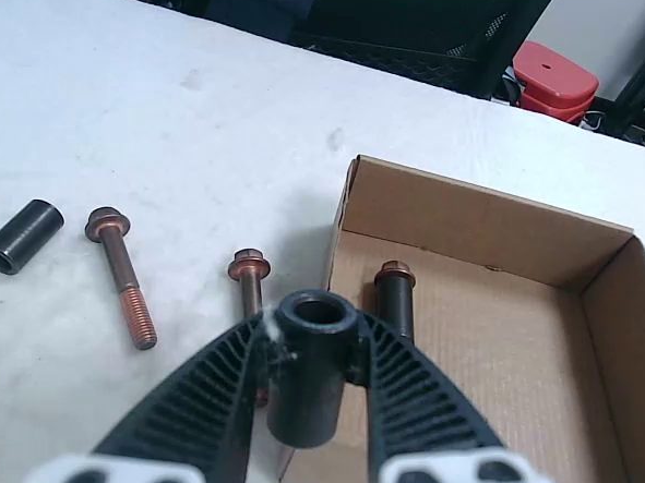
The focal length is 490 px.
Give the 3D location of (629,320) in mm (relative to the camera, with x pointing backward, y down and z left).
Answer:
(-294, 47, -184)

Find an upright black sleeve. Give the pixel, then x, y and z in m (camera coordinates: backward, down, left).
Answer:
(311, 395), at (-0.127, 0.040, 0.003)

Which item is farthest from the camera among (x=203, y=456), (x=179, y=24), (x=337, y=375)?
(x=179, y=24)

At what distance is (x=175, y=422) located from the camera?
0.09 m

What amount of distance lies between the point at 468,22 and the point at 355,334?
0.74 m

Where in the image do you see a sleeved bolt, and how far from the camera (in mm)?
(396, 297), 287 mm

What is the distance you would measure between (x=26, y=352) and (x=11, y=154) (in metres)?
0.15

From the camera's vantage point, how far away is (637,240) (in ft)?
0.99

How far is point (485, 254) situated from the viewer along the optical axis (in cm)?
34.6

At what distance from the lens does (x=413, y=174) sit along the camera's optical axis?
300 millimetres

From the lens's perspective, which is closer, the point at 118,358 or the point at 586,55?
the point at 118,358

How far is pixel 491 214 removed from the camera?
314 millimetres

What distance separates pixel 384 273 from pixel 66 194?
0.20 metres

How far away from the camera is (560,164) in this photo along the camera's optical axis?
1.571ft

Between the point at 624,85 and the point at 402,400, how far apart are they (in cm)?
242.6

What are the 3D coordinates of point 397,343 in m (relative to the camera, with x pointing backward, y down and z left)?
(-0.118, 0.025, -0.018)

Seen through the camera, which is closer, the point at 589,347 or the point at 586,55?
the point at 589,347

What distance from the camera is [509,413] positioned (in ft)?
0.91

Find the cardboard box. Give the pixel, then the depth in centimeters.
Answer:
(484,219), 32.0 centimeters

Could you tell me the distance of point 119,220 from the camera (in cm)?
28.4
